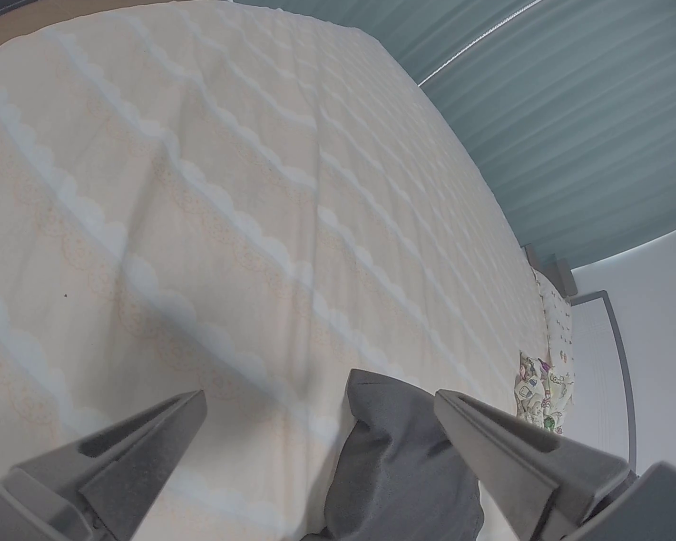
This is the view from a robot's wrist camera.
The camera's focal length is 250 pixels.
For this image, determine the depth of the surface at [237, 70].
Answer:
215 mm.
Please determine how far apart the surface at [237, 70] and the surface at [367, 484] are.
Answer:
396 mm.
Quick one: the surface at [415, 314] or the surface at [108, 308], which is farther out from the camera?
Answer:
The surface at [415, 314].
